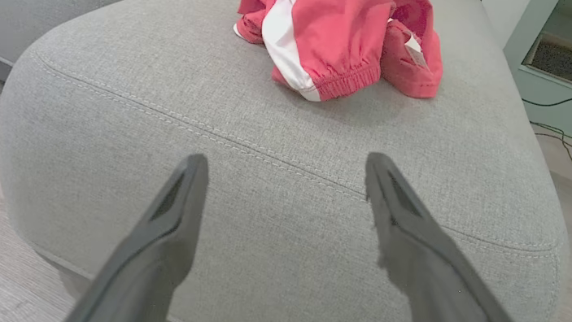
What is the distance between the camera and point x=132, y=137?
I'd estimate 0.342 meters.
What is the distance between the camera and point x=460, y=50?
I'd estimate 0.561 meters.
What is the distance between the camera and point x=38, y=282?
I'd estimate 0.552 meters.
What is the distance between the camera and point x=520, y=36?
I'd estimate 1.292 meters.
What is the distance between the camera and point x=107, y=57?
I'd estimate 0.371 meters.
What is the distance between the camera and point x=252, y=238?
I'd estimate 0.337 meters.
